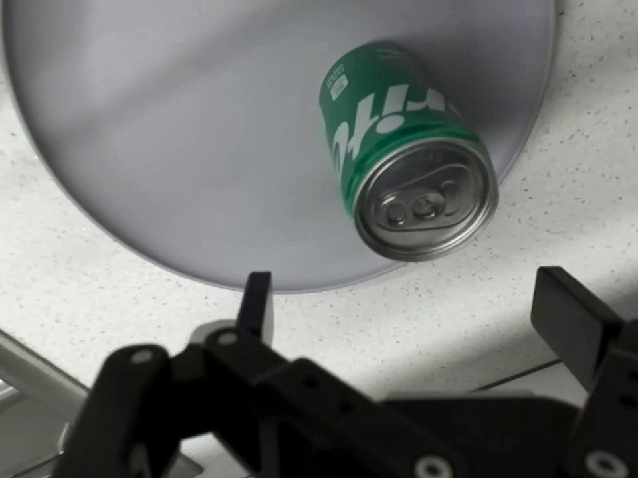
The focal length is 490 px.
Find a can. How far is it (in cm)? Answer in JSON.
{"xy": [409, 157], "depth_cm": 16.5}
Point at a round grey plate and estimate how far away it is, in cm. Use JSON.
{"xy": [167, 87], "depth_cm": 24.9}
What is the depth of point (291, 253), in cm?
31.9
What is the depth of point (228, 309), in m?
0.352
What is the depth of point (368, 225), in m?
0.182
